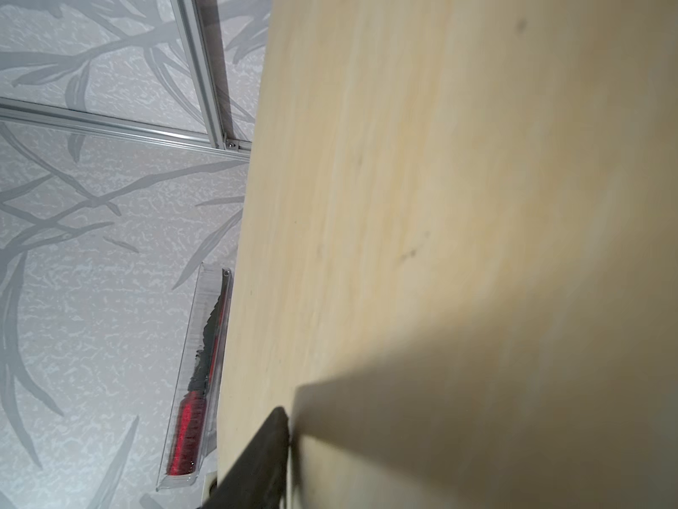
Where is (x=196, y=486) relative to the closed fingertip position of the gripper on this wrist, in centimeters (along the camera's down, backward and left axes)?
(37.7, -48.3, 28.6)

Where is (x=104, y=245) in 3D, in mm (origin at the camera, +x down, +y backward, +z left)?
(-18, -640, 500)

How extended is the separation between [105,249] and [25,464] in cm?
37.6

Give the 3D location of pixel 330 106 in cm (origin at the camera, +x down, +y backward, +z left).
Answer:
(-4.0, -8.3, 0.2)

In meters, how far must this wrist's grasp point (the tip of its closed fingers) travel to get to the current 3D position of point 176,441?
0.549

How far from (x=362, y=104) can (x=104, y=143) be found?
849 mm

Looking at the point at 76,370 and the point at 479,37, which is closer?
the point at 479,37

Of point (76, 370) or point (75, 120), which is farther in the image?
point (75, 120)

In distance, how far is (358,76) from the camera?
68 mm

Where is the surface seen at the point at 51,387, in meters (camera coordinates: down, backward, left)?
(0.233, -0.564, 0.540)

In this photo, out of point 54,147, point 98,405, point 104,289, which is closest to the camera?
point 98,405

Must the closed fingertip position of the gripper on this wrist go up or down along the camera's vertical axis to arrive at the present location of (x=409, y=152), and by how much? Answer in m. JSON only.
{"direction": "up", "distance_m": 0.069}

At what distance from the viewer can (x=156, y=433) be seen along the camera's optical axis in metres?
0.584

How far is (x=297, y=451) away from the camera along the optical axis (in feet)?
0.279

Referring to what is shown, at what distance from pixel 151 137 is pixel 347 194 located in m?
0.804

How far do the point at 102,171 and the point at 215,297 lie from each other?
382 millimetres

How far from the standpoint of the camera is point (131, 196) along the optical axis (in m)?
0.674

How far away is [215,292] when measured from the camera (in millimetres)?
599

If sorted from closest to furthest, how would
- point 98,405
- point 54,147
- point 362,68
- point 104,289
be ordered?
point 362,68
point 98,405
point 104,289
point 54,147

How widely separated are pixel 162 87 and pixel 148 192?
8.63 inches

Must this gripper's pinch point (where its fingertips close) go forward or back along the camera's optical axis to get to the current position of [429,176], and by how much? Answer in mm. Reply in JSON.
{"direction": "back", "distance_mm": 46}

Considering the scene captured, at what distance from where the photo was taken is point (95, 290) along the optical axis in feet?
2.023

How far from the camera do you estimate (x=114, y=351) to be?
59.9 centimetres

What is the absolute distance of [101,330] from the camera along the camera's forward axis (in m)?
0.603

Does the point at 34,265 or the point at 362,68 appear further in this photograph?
the point at 34,265

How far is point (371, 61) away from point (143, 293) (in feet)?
2.370

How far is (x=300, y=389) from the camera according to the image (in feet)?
0.290
